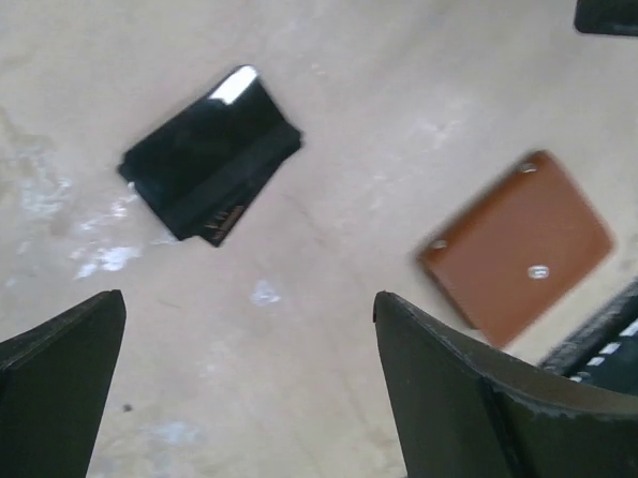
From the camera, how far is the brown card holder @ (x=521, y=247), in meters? The camera is 0.284 meters from the brown card holder @ (x=521, y=247).
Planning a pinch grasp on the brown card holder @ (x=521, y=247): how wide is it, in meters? About 0.106 meters.
